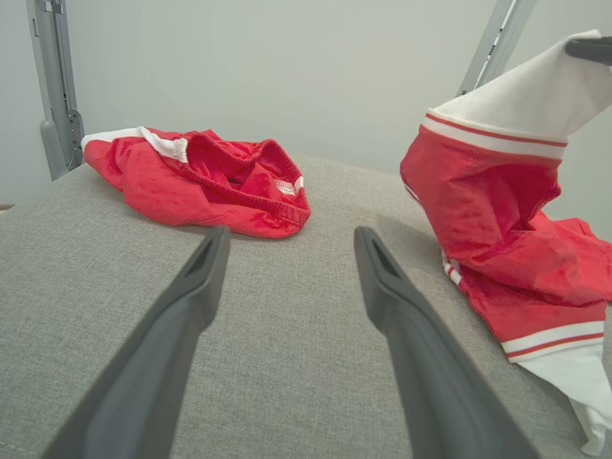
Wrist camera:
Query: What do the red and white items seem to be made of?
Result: They seem to be made of soft fabric.
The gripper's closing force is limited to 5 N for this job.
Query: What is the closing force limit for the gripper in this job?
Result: 5 N
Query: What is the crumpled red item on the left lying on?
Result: The grey surface
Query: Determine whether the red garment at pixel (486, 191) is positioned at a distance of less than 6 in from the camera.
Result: Nope
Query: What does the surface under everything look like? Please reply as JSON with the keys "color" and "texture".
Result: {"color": "grey", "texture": "woven fabric-like"}
